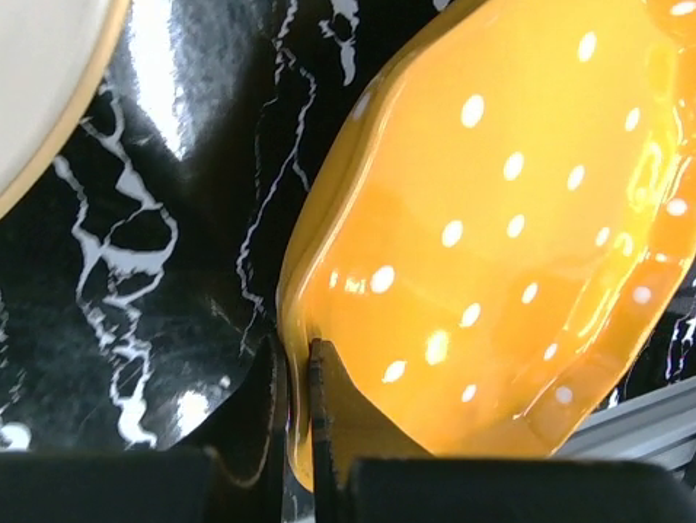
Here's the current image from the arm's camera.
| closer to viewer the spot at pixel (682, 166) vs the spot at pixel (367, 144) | spot at pixel (367, 144) |
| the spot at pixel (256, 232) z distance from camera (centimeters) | 17 |
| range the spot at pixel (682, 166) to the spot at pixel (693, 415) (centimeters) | 22 |
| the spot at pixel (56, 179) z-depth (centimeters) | 13 |
